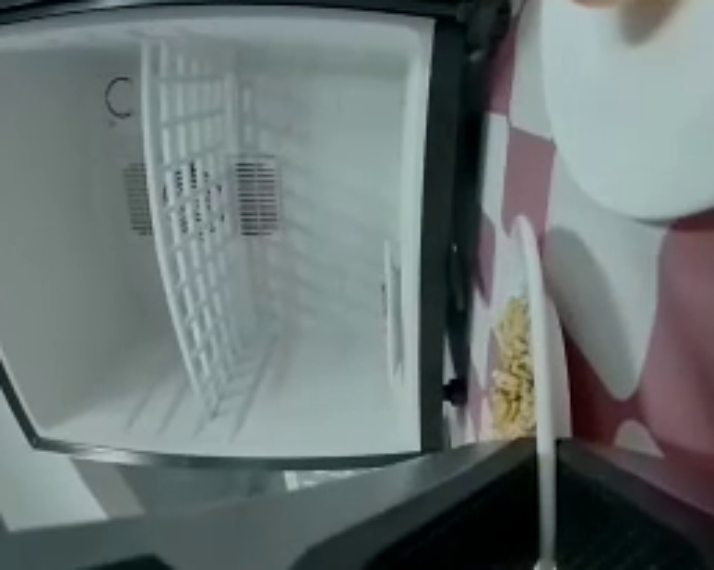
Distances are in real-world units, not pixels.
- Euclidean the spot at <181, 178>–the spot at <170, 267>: 7.8 centimetres
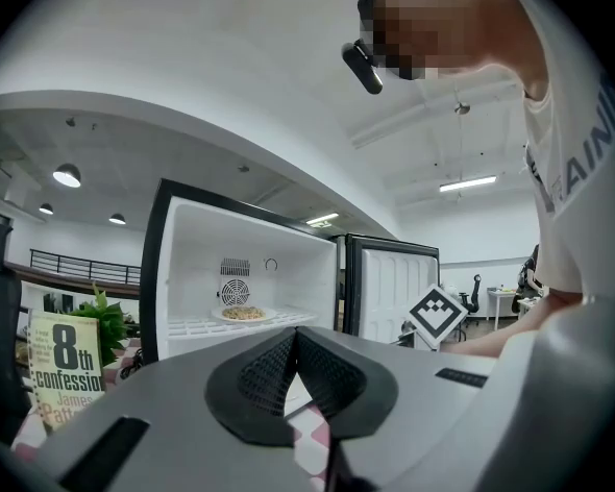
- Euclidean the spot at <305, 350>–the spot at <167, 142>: 305.7 centimetres
